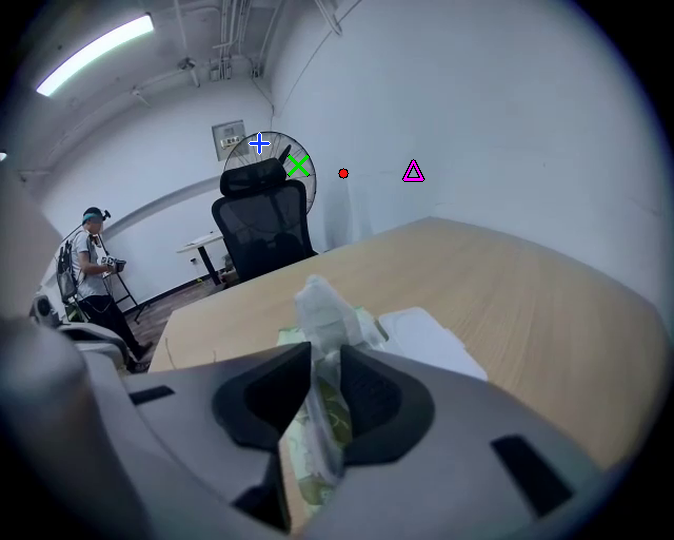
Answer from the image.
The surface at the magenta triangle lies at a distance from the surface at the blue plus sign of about 1.036 m.
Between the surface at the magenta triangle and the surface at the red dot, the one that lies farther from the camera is the surface at the red dot.
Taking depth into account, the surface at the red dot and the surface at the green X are 0.338 m apart.
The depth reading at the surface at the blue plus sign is 0.910 m.
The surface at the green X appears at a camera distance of 0.987 m.
